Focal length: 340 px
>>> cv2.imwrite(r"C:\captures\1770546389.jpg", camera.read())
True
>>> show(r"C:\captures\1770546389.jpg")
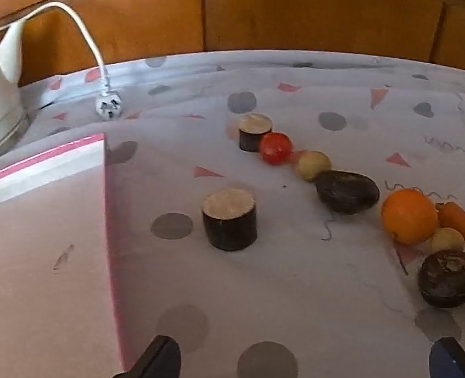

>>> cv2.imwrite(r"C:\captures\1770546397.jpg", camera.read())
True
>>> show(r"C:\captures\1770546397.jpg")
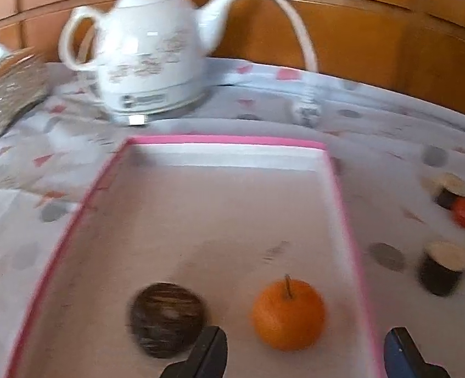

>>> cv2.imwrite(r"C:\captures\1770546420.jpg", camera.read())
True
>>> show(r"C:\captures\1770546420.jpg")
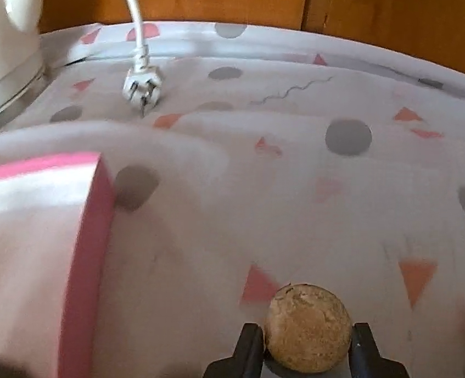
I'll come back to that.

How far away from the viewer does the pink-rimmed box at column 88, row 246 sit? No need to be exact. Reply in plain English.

Relative to the camera, the pink-rimmed box at column 88, row 246 sits at a depth of 5 in.

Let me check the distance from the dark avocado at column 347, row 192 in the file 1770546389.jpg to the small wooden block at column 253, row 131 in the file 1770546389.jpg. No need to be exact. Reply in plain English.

Straight-line distance, the dark avocado at column 347, row 192 in the file 1770546389.jpg to the small wooden block at column 253, row 131 in the file 1770546389.jpg: 4 in.

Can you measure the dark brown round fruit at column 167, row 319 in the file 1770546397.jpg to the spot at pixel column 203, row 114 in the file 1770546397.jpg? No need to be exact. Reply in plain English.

The straight-line distance between the dark brown round fruit at column 167, row 319 in the file 1770546397.jpg and the spot at pixel column 203, row 114 in the file 1770546397.jpg is 12 in.

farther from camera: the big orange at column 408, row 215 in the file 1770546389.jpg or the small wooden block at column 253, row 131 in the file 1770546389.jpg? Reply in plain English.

Seen from the camera, of the big orange at column 408, row 215 in the file 1770546389.jpg and the small wooden block at column 253, row 131 in the file 1770546389.jpg the further one is the small wooden block.

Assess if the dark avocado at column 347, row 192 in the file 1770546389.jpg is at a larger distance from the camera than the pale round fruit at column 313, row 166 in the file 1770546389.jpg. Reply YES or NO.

NO

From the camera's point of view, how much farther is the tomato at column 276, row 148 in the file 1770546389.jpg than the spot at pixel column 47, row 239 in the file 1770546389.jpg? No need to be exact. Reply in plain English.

The tomato at column 276, row 148 in the file 1770546389.jpg is farther from the camera than the spot at pixel column 47, row 239 in the file 1770546389.jpg by 2 in.

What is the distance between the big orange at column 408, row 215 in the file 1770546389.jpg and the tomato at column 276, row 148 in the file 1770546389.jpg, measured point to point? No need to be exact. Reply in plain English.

The big orange at column 408, row 215 in the file 1770546389.jpg and the tomato at column 276, row 148 in the file 1770546389.jpg are 5 in apart.

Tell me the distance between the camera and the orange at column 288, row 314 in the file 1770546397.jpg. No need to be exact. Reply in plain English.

The orange at column 288, row 314 in the file 1770546397.jpg appears at a camera distance of 6 in.

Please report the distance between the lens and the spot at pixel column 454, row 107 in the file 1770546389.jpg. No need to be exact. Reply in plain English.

The camera is separated from the spot at pixel column 454, row 107 in the file 1770546389.jpg by 15 in.

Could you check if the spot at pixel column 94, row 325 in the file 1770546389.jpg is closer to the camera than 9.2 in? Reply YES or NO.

YES

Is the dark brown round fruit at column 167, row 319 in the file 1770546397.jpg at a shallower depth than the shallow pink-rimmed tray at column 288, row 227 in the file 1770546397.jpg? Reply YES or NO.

YES

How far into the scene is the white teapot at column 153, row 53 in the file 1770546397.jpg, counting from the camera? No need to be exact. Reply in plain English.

The white teapot at column 153, row 53 in the file 1770546397.jpg has a depth from the camera of 14 in.

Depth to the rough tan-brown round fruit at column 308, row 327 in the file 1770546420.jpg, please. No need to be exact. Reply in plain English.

The z-distance from the camera to the rough tan-brown round fruit at column 308, row 327 in the file 1770546420.jpg is 4 in.

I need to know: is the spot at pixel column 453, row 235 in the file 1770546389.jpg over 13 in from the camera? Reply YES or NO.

NO

